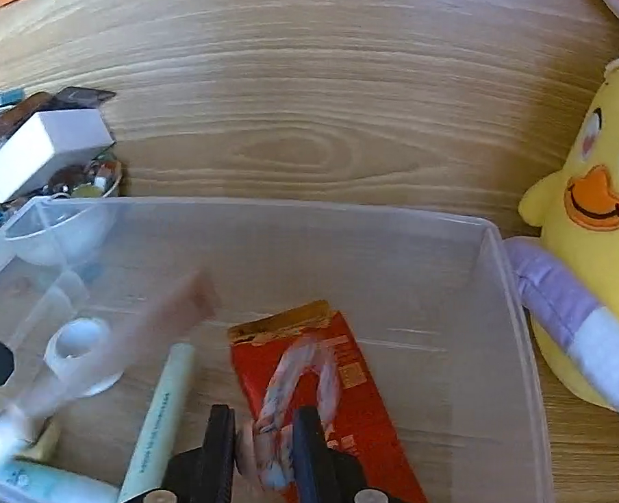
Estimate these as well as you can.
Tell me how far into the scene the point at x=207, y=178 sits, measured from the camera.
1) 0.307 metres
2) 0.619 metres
1
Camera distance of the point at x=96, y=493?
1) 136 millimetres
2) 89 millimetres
1
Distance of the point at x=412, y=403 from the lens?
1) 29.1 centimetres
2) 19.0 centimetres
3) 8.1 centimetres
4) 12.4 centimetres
2
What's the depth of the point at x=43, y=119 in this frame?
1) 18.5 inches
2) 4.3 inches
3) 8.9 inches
3
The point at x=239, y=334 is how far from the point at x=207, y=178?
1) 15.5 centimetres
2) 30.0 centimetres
1
